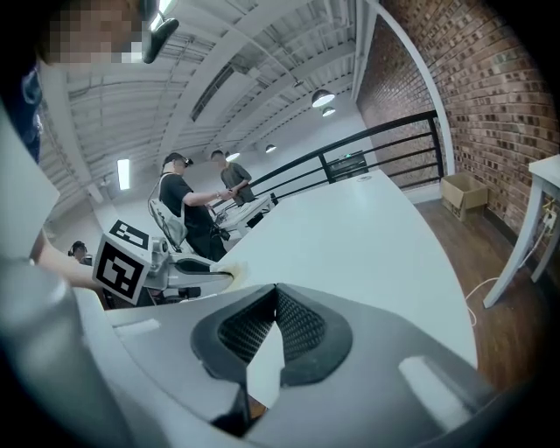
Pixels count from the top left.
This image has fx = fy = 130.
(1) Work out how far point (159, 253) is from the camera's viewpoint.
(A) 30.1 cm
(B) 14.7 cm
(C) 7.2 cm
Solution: B
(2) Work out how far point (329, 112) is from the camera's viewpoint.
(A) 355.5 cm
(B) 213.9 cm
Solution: A
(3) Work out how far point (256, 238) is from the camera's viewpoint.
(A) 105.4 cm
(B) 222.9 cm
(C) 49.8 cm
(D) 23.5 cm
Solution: C
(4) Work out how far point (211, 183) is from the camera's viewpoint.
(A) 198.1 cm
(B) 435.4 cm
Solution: B
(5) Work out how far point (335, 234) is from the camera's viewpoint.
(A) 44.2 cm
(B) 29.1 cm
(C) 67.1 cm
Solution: B
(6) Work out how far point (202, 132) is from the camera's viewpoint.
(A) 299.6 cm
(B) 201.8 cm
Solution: A
